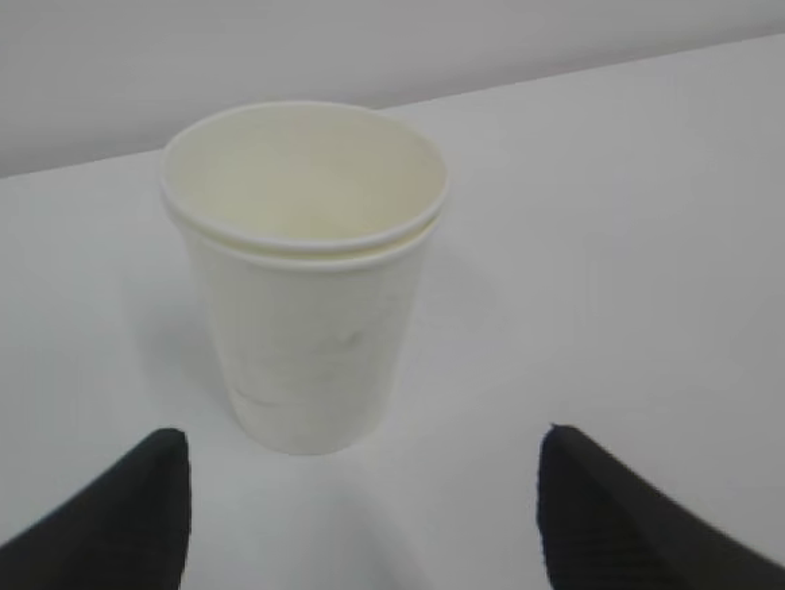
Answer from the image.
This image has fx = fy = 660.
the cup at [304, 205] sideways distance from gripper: Left: 0.018 meters
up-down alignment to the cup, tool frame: Up: 0.027 meters
